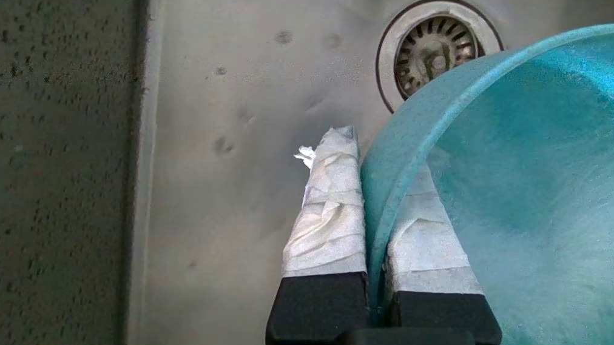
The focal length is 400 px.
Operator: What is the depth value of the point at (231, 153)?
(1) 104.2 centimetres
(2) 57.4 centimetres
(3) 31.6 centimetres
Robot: 3
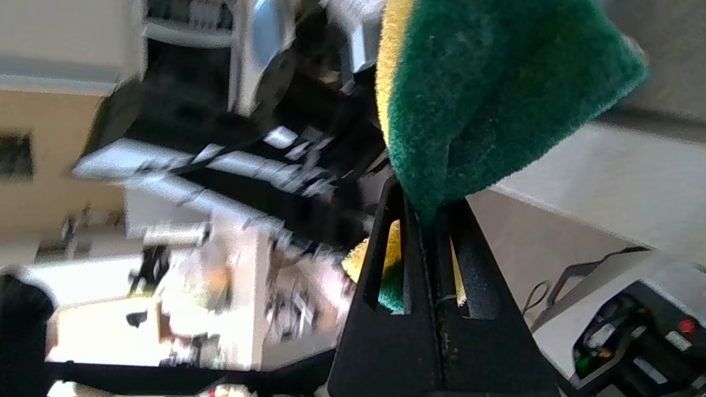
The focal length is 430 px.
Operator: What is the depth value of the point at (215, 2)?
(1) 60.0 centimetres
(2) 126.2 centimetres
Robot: 2
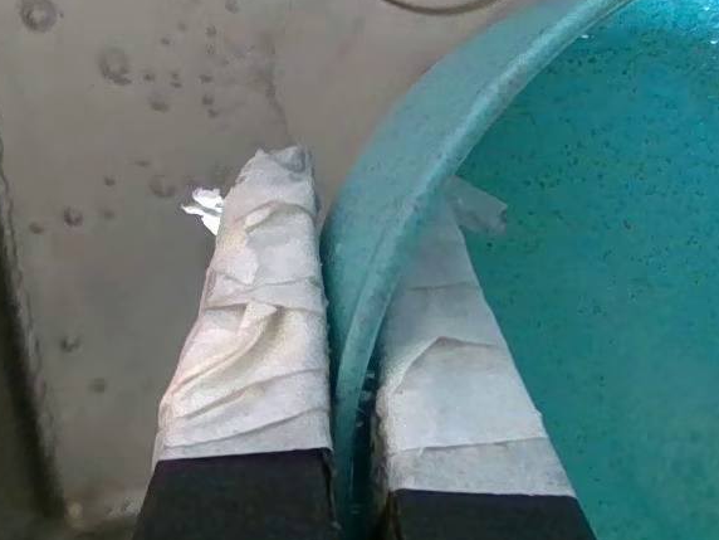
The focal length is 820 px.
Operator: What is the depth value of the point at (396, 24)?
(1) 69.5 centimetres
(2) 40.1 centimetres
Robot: 2
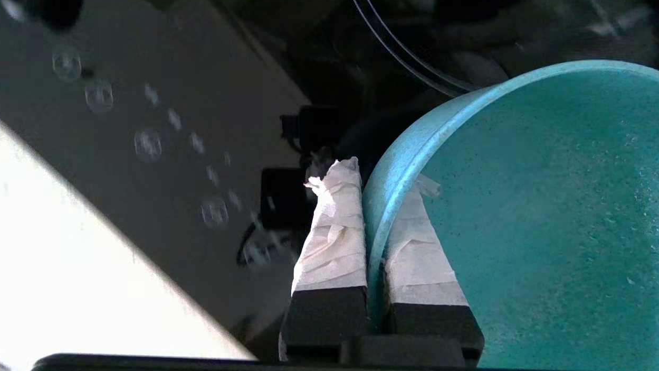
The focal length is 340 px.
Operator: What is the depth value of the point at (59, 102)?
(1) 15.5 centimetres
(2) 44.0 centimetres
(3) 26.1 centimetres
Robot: 1
